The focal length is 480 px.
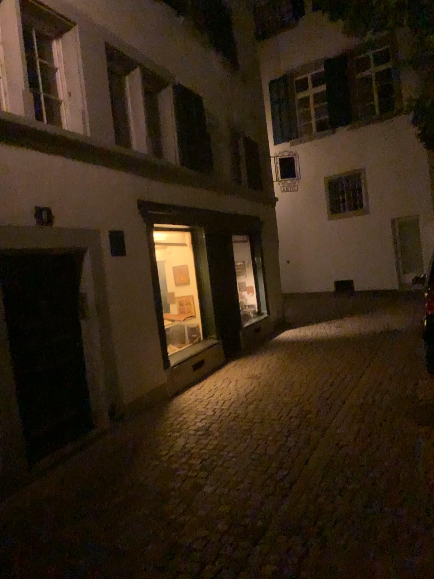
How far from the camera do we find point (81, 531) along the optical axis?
120 inches

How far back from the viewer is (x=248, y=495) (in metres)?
3.36

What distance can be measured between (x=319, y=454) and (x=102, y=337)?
245 centimetres

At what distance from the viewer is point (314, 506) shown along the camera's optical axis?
10.2ft

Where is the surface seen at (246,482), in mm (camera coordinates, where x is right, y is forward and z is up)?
(226, 3566, -1473)

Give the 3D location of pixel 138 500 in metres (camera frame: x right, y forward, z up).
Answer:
(-0.56, 3.42, -1.54)

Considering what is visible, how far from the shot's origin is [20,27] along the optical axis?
14.5 feet

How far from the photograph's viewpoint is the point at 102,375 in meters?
4.99

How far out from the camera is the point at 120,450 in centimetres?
436

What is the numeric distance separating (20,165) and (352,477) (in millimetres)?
3597

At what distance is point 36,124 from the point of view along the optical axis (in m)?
4.25

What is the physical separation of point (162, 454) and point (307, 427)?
136cm

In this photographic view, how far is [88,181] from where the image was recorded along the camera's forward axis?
490 cm

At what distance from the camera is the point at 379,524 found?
2797 mm

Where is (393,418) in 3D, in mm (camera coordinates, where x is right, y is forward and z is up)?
(1641, 4445, -1251)

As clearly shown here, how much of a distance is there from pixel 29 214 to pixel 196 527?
9.21 feet
